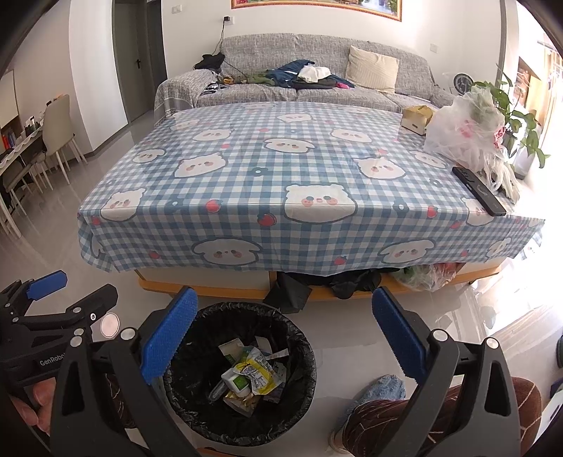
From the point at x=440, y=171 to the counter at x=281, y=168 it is 14.0 inches.
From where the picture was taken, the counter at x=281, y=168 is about 14.1 inches away.
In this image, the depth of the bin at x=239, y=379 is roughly 15.0 inches.
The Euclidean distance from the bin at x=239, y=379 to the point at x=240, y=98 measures 52.0 inches.
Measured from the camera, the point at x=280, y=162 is 14.6 inches away.
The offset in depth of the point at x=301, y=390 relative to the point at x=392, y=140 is -7.0 inches.
